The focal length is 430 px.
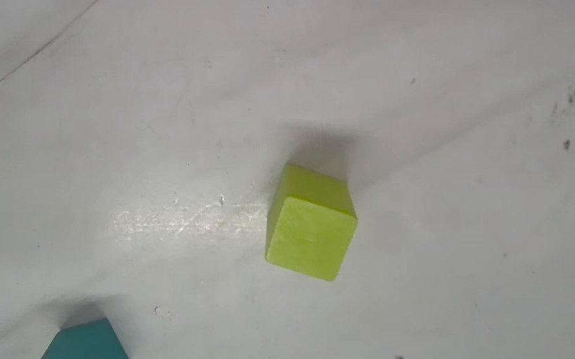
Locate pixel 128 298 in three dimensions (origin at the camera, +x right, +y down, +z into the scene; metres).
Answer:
(-0.084, 0.057, 0.221)

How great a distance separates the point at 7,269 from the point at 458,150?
22.7 cm

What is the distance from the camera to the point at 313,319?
226 mm

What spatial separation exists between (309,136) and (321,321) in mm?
93

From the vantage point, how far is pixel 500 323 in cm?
22.6

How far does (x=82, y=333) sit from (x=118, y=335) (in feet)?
0.062

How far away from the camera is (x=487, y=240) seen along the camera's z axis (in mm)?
208

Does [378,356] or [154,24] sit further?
[378,356]

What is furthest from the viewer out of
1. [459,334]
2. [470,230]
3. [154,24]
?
[459,334]

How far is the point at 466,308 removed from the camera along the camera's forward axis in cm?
22.2

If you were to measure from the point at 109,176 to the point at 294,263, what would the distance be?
3.68 inches

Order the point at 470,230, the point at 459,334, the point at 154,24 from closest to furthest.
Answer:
the point at 154,24, the point at 470,230, the point at 459,334

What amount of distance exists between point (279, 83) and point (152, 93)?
55 mm

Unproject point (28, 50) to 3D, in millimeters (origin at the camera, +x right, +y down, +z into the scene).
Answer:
(-112, -52, 171)

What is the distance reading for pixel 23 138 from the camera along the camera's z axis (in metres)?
0.186

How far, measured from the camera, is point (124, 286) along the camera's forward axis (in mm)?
218

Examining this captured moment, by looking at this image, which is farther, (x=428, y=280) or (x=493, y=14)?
(x=428, y=280)

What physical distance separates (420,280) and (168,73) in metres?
0.149

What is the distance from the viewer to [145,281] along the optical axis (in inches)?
8.54

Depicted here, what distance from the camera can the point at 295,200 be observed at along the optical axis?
0.167 metres

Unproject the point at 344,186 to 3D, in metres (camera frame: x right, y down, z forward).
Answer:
(0.024, 0.002, 0.193)

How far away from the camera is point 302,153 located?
0.191 meters
